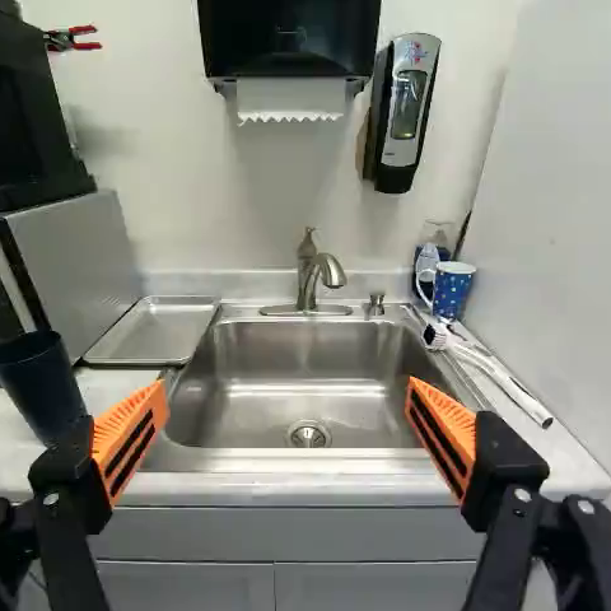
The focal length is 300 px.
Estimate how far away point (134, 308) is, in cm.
82.8
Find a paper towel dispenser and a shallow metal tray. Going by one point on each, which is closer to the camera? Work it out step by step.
Paper towel dispenser: at (265, 38), depth ~ 48.7 cm
Shallow metal tray: at (161, 331), depth ~ 76.2 cm
Compare the depths: 48.7 < 76.2
Closer: paper towel dispenser
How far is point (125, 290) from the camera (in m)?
0.797
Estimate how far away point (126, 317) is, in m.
0.788
